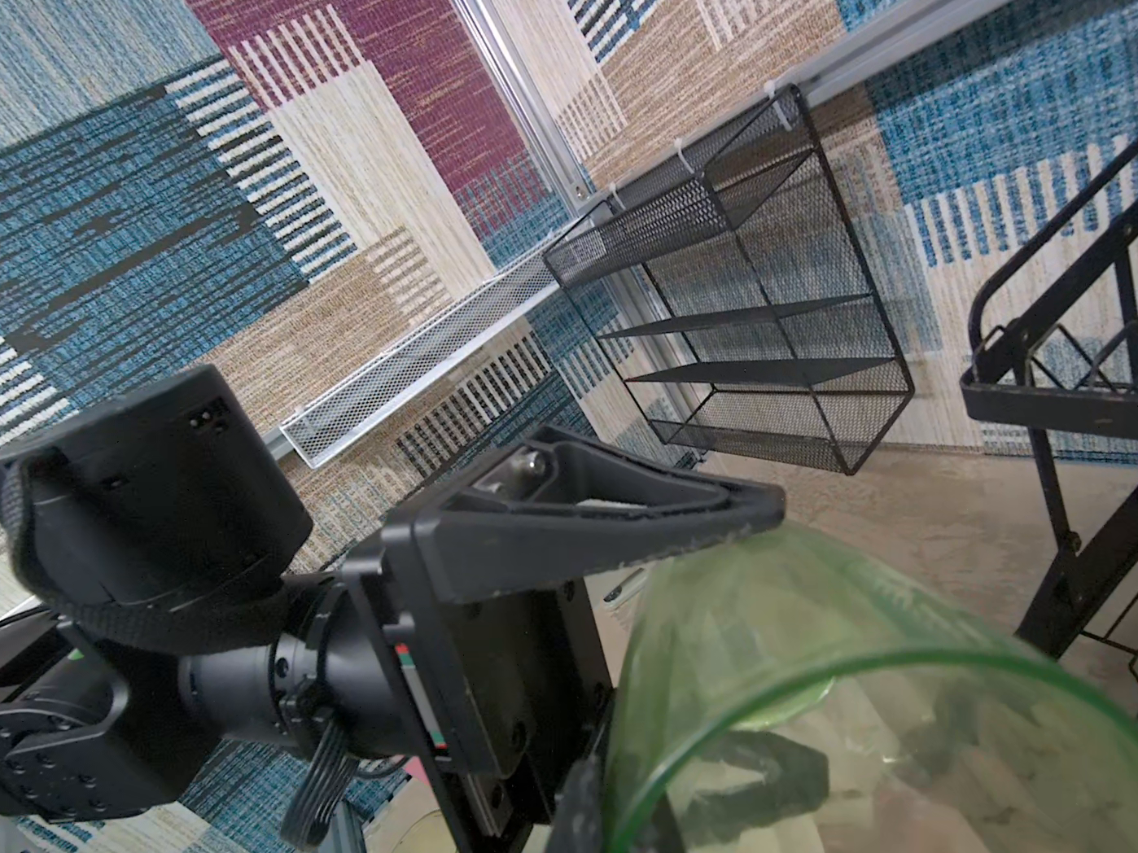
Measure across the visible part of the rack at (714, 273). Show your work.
Real span ≈ 31.9 cm
Edges: (626, 386), (863, 256)
Span in pixels = sqrt((863 - 626)^2 + (386 - 256)^2) = 270 px
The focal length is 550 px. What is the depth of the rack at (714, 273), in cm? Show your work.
Depth = focal length * real span / span in pixels = 550 * 31.9 / 270 = 65.0 cm
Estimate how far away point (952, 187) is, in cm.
46.9
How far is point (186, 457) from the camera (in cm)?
15.2
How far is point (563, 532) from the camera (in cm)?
12.2
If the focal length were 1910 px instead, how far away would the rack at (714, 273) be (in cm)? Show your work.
Depth = focal length * real span / span in pixels = 1910 * 31.9 / 270 = 225.7 cm
